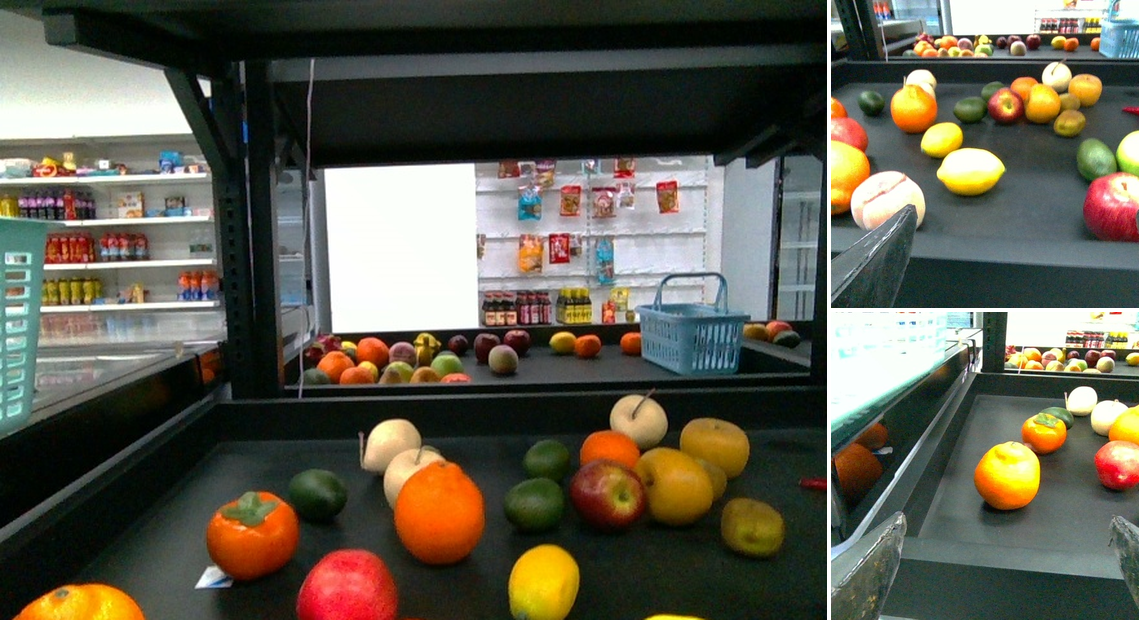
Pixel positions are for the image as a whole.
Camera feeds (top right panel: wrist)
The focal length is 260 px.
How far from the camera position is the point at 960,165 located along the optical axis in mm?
360

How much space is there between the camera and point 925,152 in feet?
1.55

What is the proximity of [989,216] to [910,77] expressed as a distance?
0.56m

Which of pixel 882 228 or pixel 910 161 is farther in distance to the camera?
pixel 910 161

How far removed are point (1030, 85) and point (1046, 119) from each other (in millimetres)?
113

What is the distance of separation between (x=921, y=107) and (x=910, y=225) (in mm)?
474

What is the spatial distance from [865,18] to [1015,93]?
736 millimetres

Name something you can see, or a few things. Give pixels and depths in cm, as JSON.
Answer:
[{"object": "red apple", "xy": [1122, 205], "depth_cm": 24.2}, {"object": "avocado", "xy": [1096, 158], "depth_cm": 37.5}, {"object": "lemon", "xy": [970, 171], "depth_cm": 35.6}, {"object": "peach", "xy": [887, 199], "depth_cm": 27.7}, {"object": "rounder yellow fruit", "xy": [941, 138], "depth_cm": 46.3}]

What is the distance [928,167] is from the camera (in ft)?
1.48

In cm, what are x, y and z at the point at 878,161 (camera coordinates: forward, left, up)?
(47.9, 19.4, -1.5)

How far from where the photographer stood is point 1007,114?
574 mm

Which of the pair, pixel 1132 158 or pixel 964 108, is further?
pixel 964 108

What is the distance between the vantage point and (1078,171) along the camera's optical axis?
420 mm

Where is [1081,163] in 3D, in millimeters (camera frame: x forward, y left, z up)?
(393, -151, -15)

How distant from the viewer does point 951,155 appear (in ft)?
1.25

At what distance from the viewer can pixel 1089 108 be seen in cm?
66.7

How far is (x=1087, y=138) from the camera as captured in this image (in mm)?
523

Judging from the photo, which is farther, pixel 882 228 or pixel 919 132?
pixel 919 132
